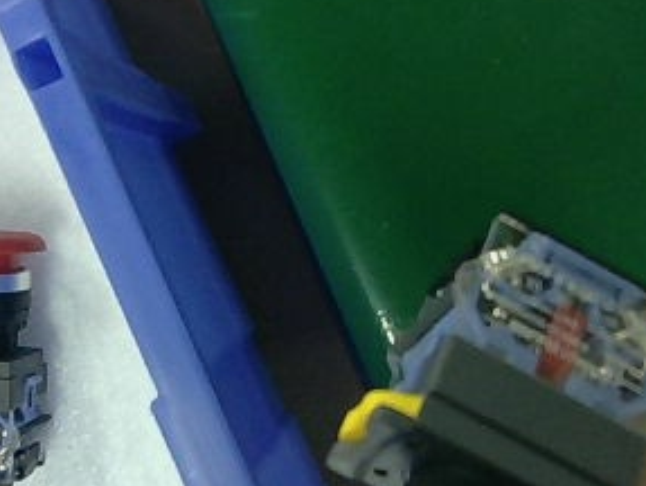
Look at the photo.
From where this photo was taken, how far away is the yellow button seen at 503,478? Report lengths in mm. 150 mm.
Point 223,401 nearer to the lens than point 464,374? Nope.
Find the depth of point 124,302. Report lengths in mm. 237 mm.
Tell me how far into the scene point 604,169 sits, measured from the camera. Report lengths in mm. 283 mm.
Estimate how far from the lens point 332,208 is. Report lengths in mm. 293 mm.
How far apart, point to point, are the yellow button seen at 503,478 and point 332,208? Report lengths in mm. 152 mm.
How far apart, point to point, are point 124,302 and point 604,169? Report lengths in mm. 134 mm.
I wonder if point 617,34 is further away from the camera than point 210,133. Nope.
